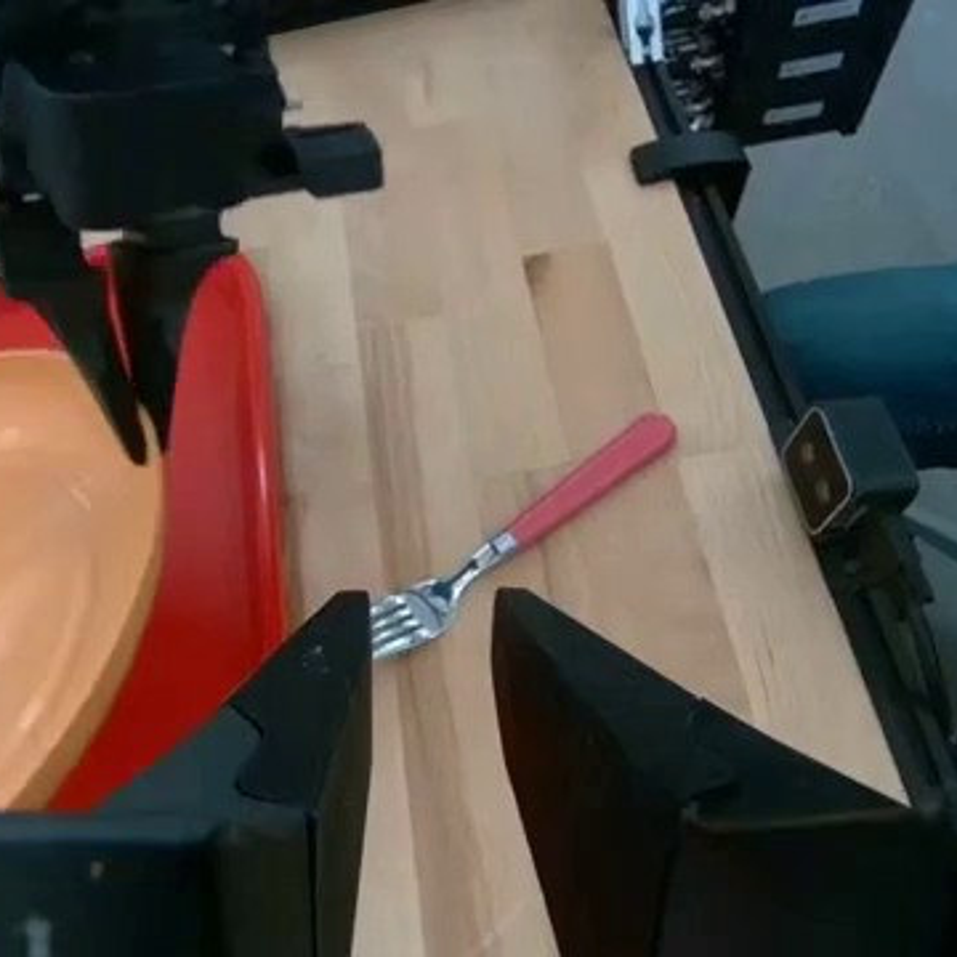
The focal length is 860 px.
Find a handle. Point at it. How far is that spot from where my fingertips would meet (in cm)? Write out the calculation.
Where the fingertips would meet: pixel (433, 638), depth: about 11.0 cm
Handle: pixel (644, 439), depth: about 39.8 cm
Ahead = object depth - fingertip depth = 39.8 - 11.0 = 28.8 cm
Right of the fingertips: about 12.4 cm
Down from the fingertips: about -4.1 cm
Distance = sqrt(ahead^2 + right^2 + down^2) = sqrt(28.8^2 + 12.4^2 + (-4.1)^2) = 31.6 cm
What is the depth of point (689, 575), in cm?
37.1
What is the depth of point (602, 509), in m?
0.39
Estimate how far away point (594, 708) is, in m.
0.07
